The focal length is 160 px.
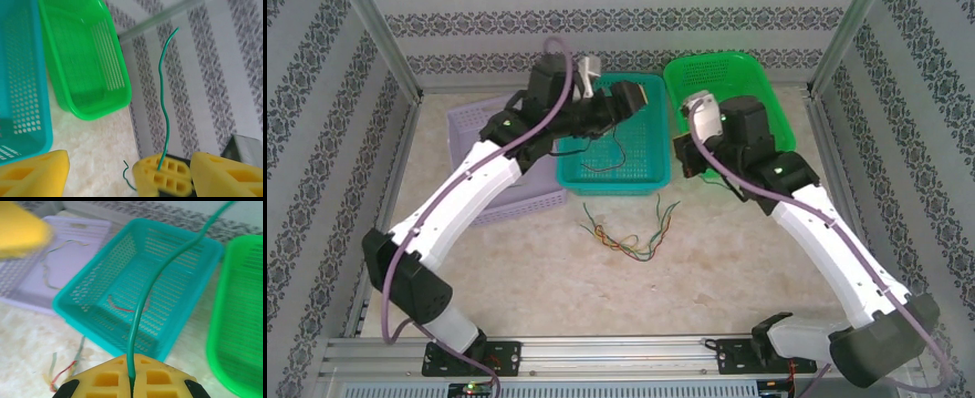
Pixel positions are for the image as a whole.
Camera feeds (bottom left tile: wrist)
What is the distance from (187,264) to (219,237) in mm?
131

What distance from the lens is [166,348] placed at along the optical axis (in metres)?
0.27

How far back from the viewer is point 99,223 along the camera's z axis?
0.52m

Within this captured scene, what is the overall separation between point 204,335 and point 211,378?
92 mm

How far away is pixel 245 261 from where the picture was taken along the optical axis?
43.7 cm

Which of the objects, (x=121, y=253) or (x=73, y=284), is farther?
(x=121, y=253)

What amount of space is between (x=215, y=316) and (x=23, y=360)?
1.476 feet

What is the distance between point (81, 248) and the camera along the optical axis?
0.57 m

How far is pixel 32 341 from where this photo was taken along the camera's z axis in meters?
0.42

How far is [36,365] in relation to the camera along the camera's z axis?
0.38 meters

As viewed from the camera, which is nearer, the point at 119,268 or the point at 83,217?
the point at 119,268

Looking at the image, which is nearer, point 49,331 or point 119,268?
point 49,331

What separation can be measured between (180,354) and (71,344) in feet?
0.86

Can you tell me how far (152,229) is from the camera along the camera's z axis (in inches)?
17.92

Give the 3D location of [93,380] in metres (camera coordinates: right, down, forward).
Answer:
(-0.016, 0.033, 0.066)

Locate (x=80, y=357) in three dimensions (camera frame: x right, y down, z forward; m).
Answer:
(-0.121, 0.133, 0.384)

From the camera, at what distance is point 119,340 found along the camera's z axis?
0.39 m
